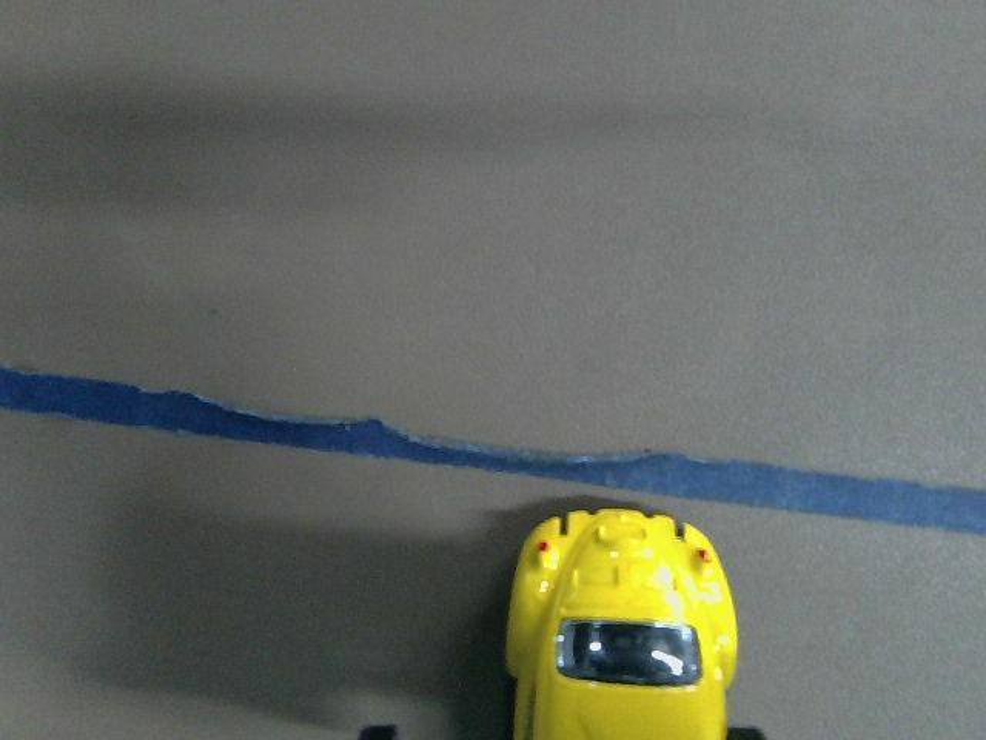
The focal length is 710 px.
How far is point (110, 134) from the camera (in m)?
0.173
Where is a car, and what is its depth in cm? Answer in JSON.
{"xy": [621, 620], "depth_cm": 13.4}
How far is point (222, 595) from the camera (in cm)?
17.3
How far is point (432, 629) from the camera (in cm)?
16.9
